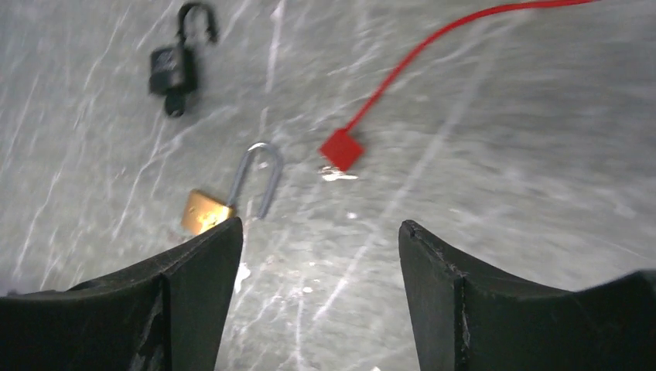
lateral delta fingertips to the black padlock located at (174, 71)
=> Left by 171 millimeters.
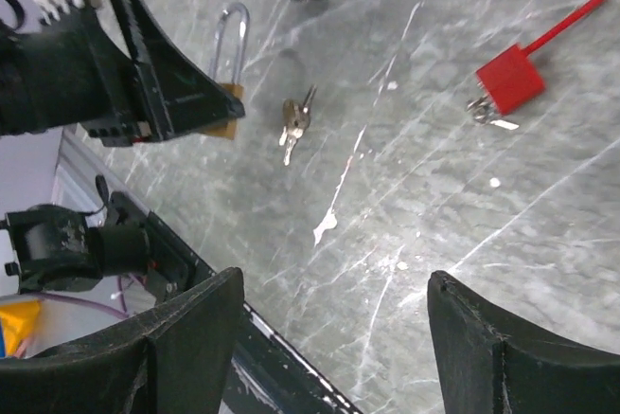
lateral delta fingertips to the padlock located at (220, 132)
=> Left by 105 millimeters.
